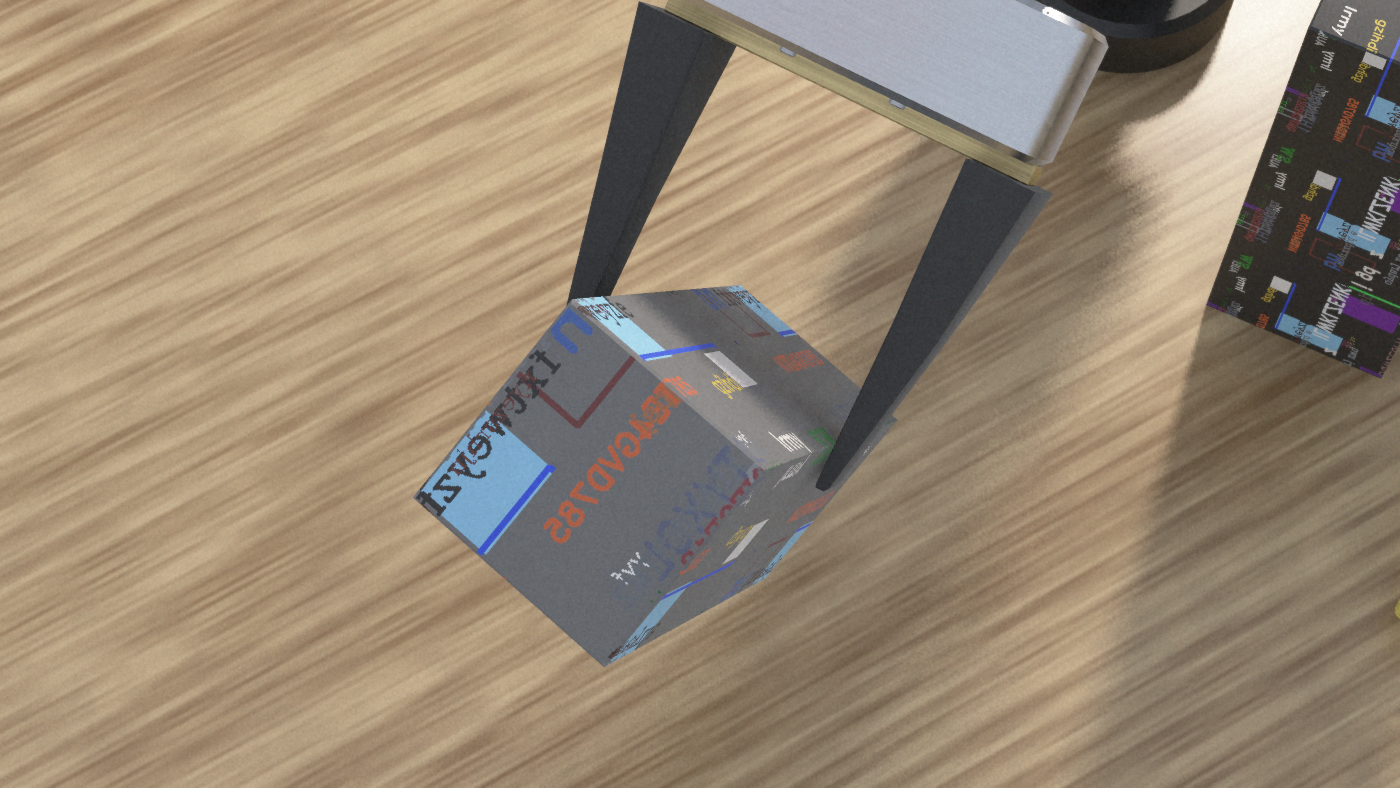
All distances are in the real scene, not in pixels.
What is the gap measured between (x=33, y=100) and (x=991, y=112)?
0.49 m

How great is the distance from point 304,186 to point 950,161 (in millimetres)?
249

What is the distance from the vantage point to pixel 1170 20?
1137 mm

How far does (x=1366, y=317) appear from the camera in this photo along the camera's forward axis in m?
1.08

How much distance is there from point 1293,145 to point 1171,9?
0.15 metres

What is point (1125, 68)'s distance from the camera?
45.64 inches

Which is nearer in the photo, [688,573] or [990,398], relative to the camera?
[688,573]

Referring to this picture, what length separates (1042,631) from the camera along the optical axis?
3.537ft

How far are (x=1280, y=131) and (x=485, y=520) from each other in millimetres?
357

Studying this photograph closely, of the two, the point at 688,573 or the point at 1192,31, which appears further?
the point at 1192,31

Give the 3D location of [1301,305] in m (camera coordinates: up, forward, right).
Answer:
(0.032, 1.094, 0.220)

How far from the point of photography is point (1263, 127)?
115.8cm

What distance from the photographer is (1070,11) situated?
1140 mm

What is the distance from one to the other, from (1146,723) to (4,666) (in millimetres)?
410

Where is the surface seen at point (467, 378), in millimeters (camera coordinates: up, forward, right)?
(6, 1118, -87)

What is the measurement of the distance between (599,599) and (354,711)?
1.063 feet

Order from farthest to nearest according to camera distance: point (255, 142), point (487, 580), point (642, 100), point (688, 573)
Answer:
point (255, 142)
point (487, 580)
point (642, 100)
point (688, 573)

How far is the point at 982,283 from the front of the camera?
0.84 metres

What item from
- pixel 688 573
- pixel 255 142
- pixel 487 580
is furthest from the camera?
pixel 255 142

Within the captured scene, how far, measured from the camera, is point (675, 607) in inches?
31.66

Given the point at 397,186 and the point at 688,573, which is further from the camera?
the point at 397,186

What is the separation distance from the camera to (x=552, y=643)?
107.7 cm

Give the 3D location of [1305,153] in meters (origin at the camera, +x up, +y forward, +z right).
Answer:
(0.081, 1.001, 0.203)
